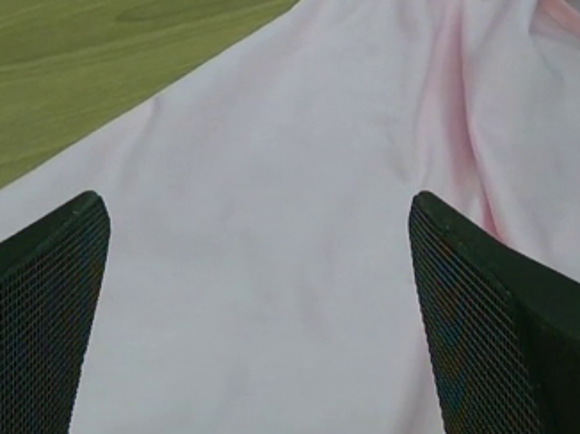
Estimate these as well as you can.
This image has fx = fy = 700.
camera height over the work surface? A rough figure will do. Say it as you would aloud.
Thirty-seven centimetres

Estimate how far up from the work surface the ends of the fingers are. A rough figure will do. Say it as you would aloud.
Twenty-three centimetres

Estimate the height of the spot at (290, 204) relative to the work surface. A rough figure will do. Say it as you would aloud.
Zero centimetres

